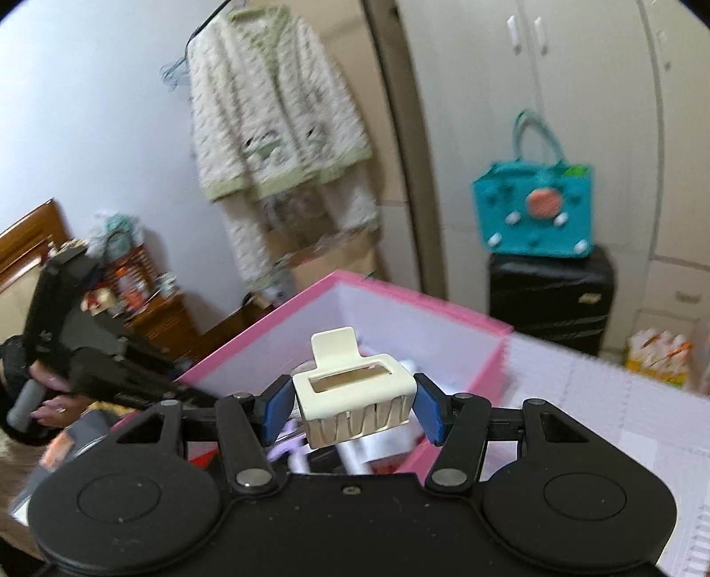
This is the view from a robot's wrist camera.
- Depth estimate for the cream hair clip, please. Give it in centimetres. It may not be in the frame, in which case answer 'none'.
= 11.3
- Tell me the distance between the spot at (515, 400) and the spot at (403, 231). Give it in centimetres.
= 109.1
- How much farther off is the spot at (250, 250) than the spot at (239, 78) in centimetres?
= 27.3
